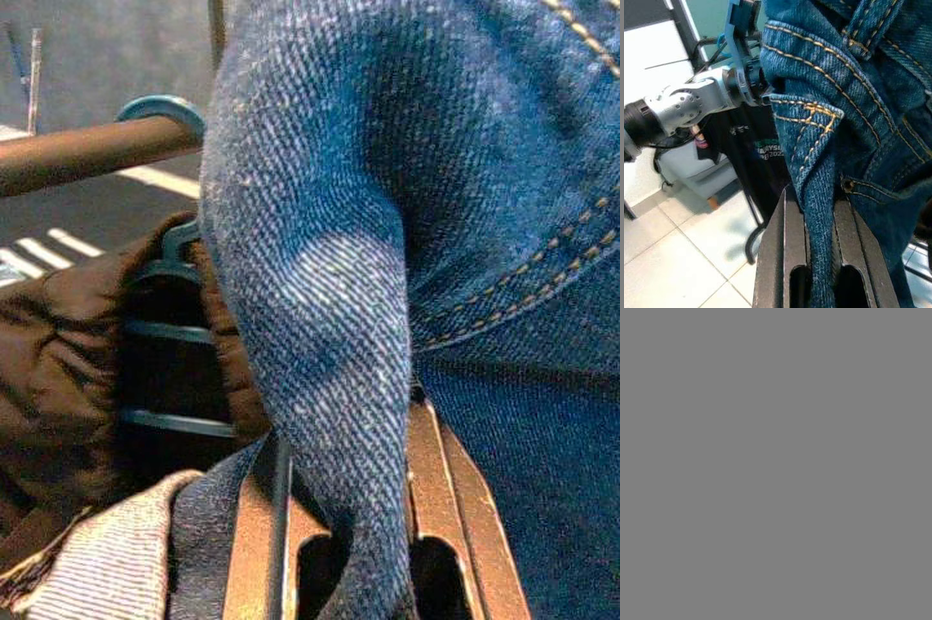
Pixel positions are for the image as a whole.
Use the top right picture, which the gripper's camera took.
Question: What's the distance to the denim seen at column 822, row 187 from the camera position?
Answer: Seen from the camera, the denim seen at column 822, row 187 lies at a depth of 7.7 centimetres.

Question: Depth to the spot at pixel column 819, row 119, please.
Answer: In this image, the depth of the spot at pixel column 819, row 119 is roughly 8.1 centimetres.

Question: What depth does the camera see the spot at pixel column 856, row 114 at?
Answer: Judging by eye, the spot at pixel column 856, row 114 is 9.8 centimetres from the camera.

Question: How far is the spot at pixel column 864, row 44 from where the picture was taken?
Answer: Judging by eye, the spot at pixel column 864, row 44 is 9.2 centimetres from the camera.

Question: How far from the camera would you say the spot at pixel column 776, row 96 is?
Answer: The distance from the camera to the spot at pixel column 776, row 96 is 9.0 centimetres.

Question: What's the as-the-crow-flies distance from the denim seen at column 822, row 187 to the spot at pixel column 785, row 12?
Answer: Straight-line distance, the denim seen at column 822, row 187 to the spot at pixel column 785, row 12: 6.2 centimetres.

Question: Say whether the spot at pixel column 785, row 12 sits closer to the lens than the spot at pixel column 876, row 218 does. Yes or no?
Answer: yes

